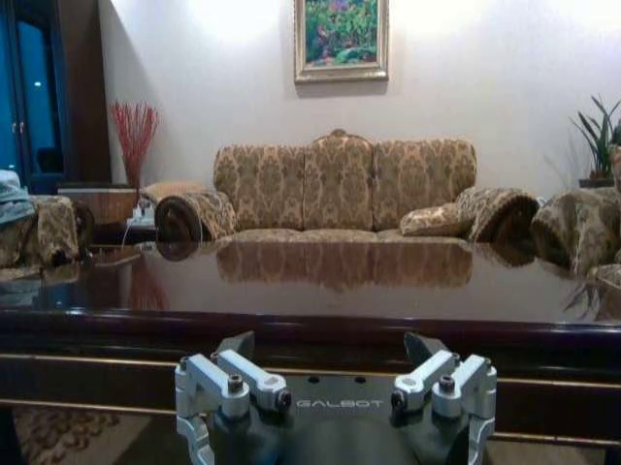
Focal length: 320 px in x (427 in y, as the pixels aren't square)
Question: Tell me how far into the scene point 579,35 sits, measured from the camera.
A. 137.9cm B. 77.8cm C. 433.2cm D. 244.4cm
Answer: D. 244.4cm

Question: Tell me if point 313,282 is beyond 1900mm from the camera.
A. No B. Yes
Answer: A. No

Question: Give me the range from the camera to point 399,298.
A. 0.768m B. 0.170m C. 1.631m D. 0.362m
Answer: A. 0.768m

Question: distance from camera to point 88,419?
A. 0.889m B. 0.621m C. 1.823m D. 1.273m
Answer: D. 1.273m

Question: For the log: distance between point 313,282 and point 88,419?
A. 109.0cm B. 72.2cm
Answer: A. 109.0cm

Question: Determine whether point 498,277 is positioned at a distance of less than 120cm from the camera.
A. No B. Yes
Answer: B. Yes

